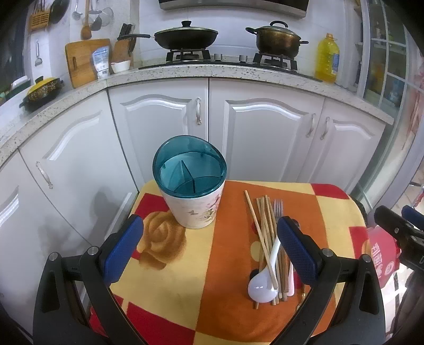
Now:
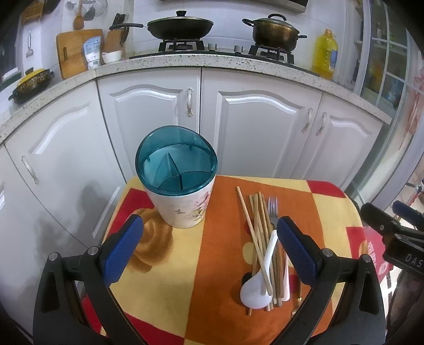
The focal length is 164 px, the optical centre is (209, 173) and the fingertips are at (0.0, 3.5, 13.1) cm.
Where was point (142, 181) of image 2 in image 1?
[159, 185]
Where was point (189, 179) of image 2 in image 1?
[201, 183]
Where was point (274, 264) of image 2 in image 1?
[280, 261]
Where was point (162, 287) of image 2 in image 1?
[174, 283]
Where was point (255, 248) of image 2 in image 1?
[262, 247]
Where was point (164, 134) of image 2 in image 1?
[177, 143]
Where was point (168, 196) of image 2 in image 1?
[182, 199]
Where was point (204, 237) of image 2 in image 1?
[215, 237]
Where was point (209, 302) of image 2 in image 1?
[219, 296]
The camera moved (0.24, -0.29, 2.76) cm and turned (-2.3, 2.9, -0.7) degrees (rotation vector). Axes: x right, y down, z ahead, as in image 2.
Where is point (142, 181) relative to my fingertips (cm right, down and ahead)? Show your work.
Same point in image 1: (159, 185)
Lens distortion: small
Without the rotation = (159, 185) rotated by (2.3, -2.9, 0.7) degrees = (150, 178)
Shift in x = 150 − 142 = 8 px, too small to triangulate
Depth ≈ 20.6 cm
Right of the camera ≈ -9.0 cm
Down from the camera ≈ 1.1 cm
From the fingertips = (right, down, depth) − fingertips = (-9.0, 1.1, 20.6) − (0.0, 3.5, 13.1) = (-9.0, -2.4, 7.5) cm
Is that point where the fingertips would close? no
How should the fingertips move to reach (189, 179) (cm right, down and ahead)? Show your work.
Same point in image 1: (201, 183)
Lens distortion: small
Without the rotation = (201, 183) rotated by (2.3, -2.9, 0.7) degrees = (193, 176)
Shift in x = 193 − 189 = 4 px, too small to triangulate
Depth ≈ 26.7 cm
Right of the camera = (x − centre x) × depth ÷ focal length = (189 − 209) × 26.7 ÷ 164 = -3.3 cm
Down from the camera = (y − centre y) × depth ÷ focal length = (179 − 173) × 26.7 ÷ 164 = 1.0 cm
From the fingertips = (right, down, depth) − fingertips = (-3.3, 1.0, 26.7) − (0.0, 3.5, 13.1) = (-3.3, -2.5, 13.6) cm
Is that point where the fingertips would close? no
